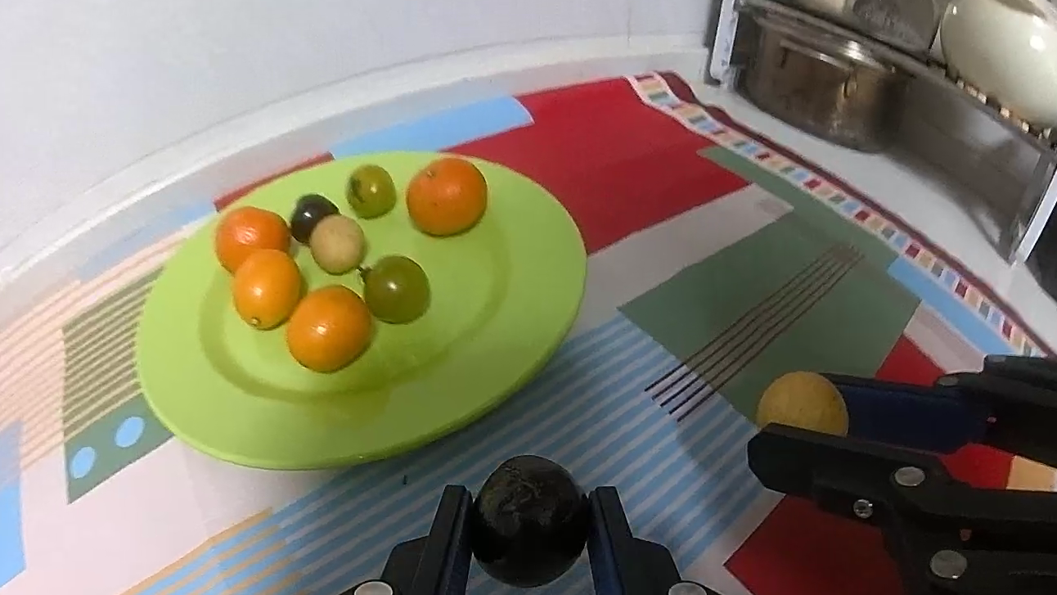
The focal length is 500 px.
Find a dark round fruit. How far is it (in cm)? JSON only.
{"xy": [529, 532], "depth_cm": 10.5}
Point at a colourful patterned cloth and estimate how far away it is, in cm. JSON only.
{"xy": [699, 162], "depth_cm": 33.9}
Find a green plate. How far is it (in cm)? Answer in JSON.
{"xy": [503, 342], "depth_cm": 19.3}
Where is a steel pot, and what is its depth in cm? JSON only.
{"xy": [814, 72], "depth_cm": 37.0}
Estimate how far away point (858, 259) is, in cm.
27.3
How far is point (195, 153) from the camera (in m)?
0.249
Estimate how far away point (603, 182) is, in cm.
30.6
